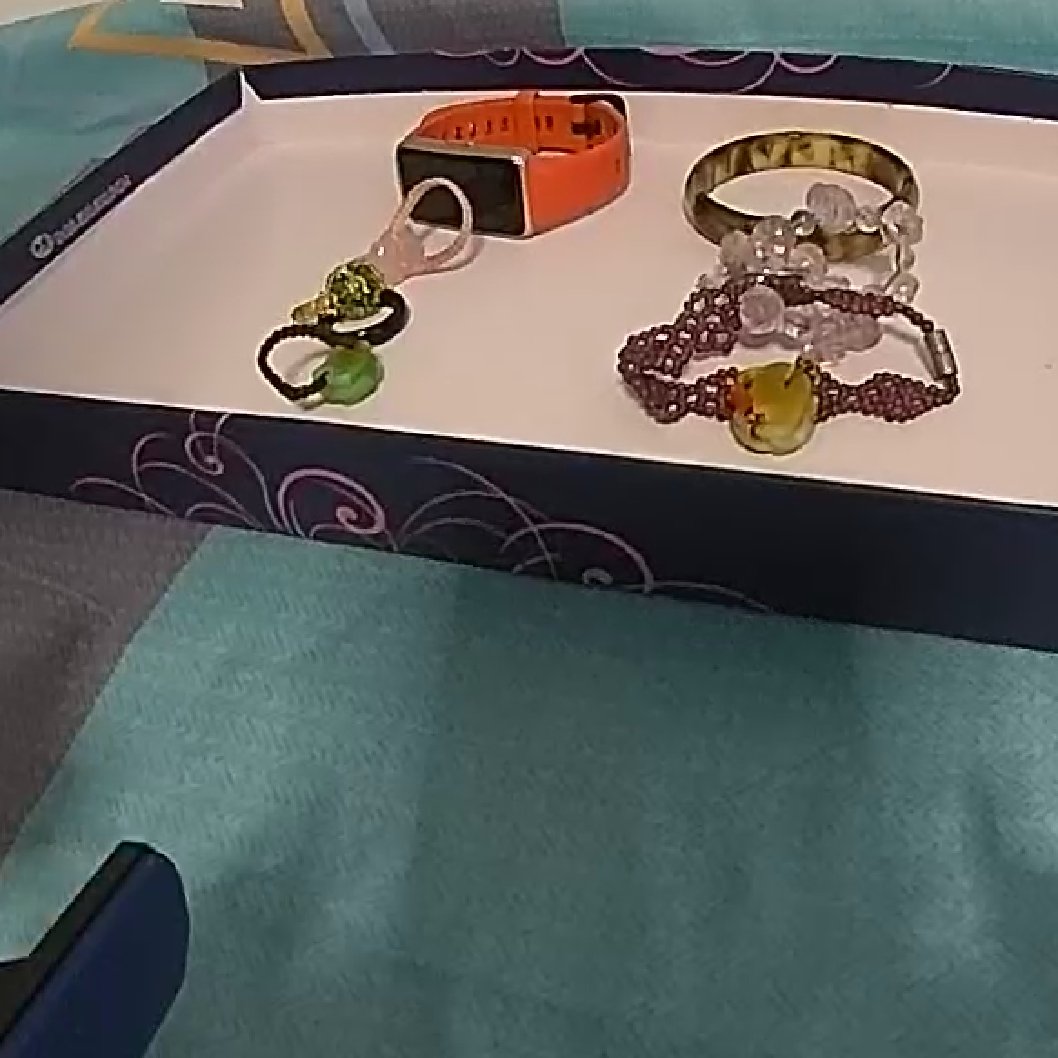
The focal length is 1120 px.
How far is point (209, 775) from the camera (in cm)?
17.5
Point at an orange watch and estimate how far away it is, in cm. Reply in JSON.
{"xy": [549, 166], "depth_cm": 27.6}
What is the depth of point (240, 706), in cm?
18.5
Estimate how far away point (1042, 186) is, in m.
0.29
